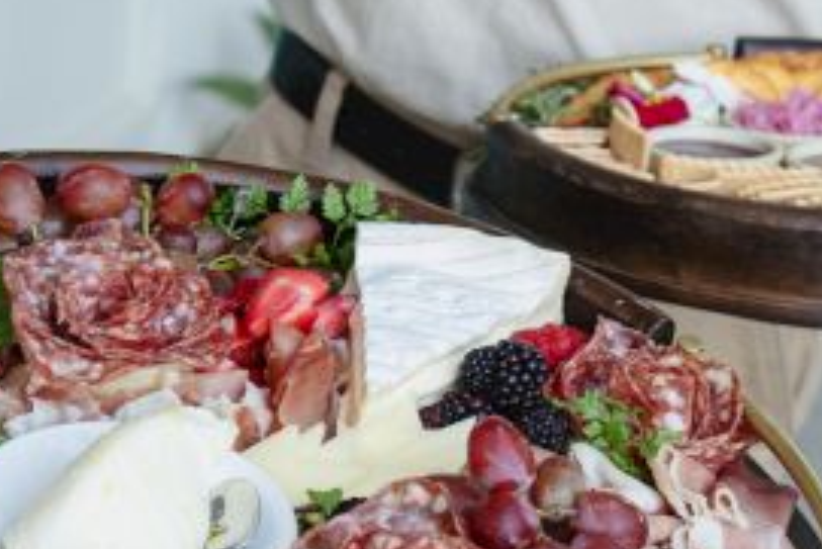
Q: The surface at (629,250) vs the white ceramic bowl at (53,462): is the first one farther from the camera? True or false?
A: True.
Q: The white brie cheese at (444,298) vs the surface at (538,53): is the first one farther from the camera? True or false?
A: False.
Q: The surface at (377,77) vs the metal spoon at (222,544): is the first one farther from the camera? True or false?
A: True.
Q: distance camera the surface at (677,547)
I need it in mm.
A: 1208 mm.
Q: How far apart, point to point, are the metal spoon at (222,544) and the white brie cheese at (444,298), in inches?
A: 7 in.
